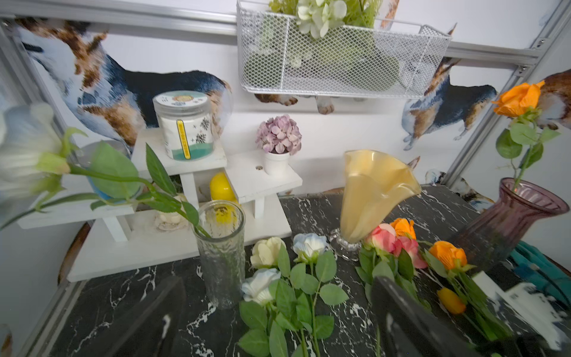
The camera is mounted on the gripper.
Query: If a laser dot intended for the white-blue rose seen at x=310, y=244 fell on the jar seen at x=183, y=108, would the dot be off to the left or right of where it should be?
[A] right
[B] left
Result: [B]
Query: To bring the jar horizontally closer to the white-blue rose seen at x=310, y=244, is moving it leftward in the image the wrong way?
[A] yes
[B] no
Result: [A]
